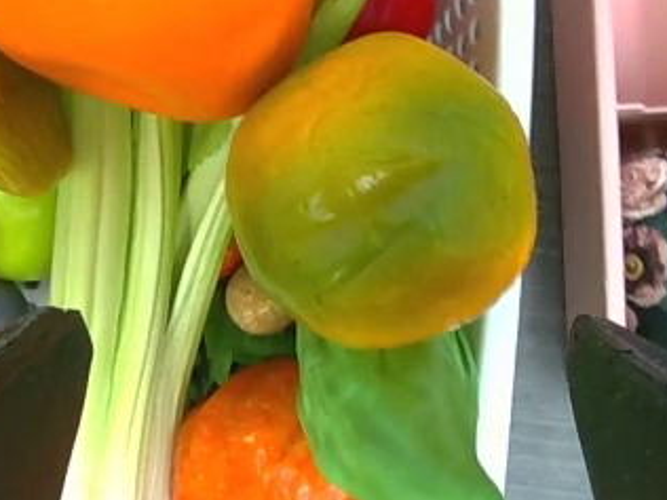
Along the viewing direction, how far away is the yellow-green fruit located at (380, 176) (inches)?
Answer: It's 5.6 in away.
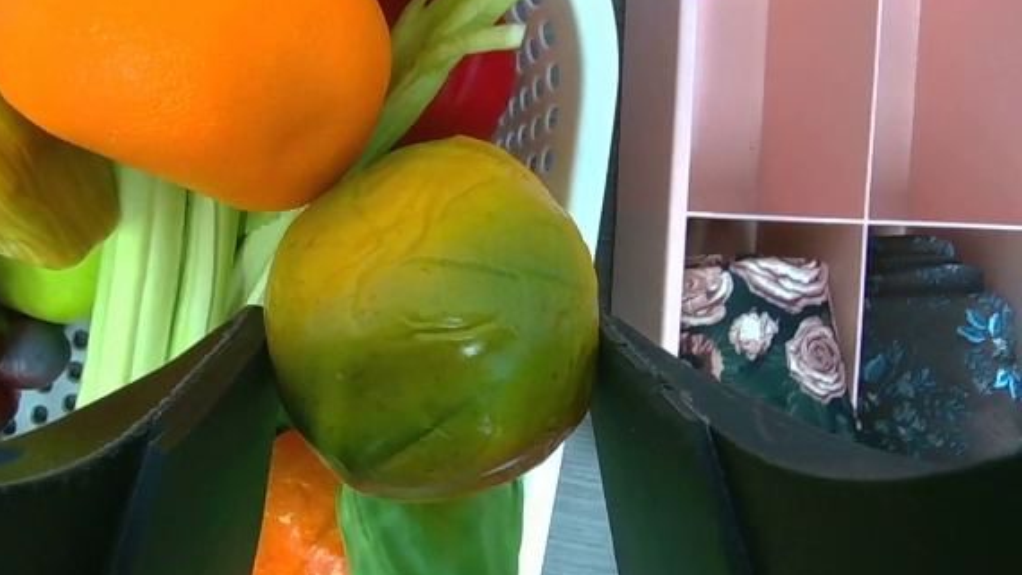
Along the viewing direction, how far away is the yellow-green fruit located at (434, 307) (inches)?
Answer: It's 4.1 in away.
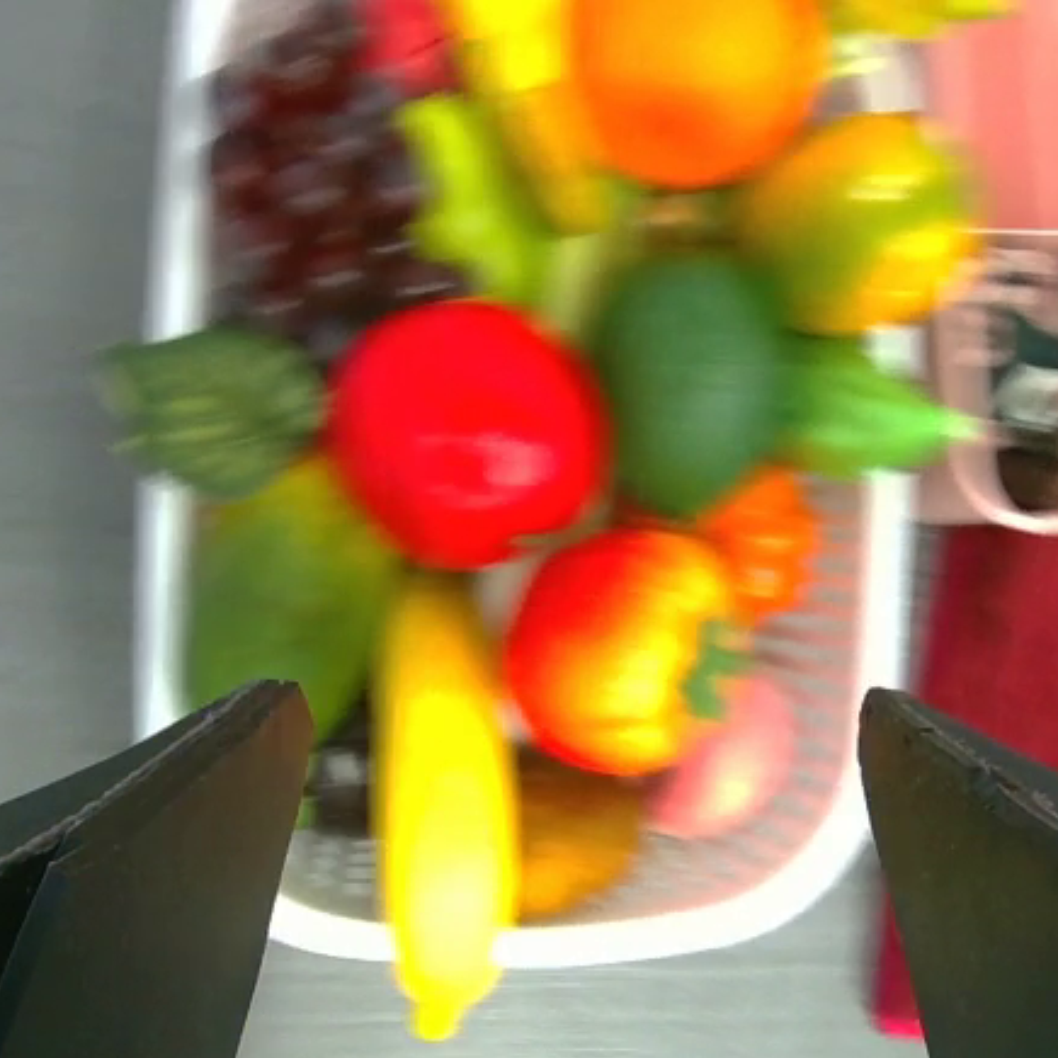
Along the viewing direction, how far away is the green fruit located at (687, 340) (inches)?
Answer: It's 10.6 in away.
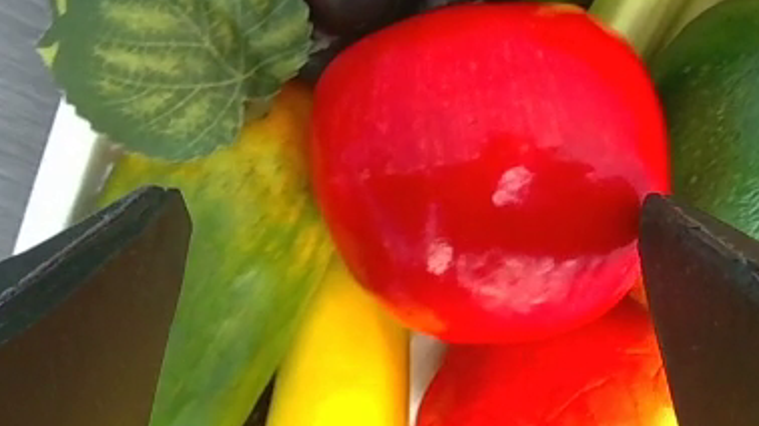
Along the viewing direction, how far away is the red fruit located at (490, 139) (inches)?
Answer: It's 5.7 in away.
